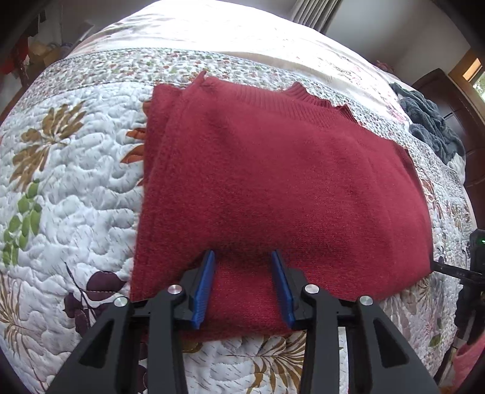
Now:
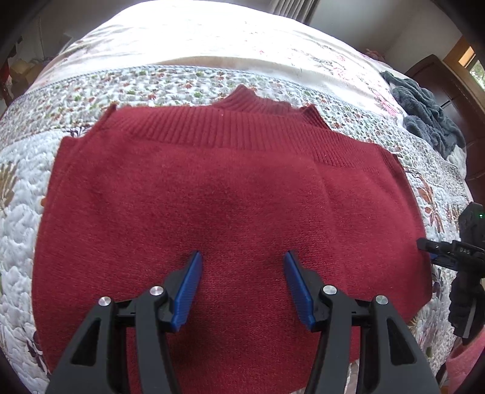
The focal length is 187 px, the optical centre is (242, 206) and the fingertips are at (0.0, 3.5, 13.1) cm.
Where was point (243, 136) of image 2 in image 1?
[311, 116]
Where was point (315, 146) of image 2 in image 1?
[353, 133]
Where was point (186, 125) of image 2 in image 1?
[271, 100]
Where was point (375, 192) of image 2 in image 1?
[394, 171]
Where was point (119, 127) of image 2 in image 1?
[222, 88]
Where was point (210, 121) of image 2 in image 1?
[286, 102]
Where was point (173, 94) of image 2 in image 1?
[244, 79]
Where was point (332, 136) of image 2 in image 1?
[362, 129]
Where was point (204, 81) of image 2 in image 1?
[263, 74]
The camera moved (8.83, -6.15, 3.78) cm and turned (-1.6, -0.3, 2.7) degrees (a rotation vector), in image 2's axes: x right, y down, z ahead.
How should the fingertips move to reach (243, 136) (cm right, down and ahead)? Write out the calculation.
Same point in image 1: (311, 116)
Lens distortion: too large to triangulate
Depth ≈ 18.3 cm
Right of the camera ≈ 0.1 cm
Down from the camera ≈ -7.2 cm
From the fingertips = (right, down, depth) − fingertips = (0.1, -7.2, 18.3) − (0.0, 3.5, 13.1) = (0.1, -10.7, 5.2) cm
Would the fingertips close on that exact spot? no
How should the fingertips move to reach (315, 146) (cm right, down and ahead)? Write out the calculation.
Same point in image 1: (353, 133)
Lens distortion: too large to triangulate
Depth ≈ 20.1 cm
Right of the camera ≈ 8.6 cm
Down from the camera ≈ -7.0 cm
From the fingertips = (right, down, depth) − fingertips = (8.6, -7.0, 20.1) − (0.0, 3.5, 13.1) = (8.6, -10.5, 7.0) cm
Would the fingertips close on that exact spot? no
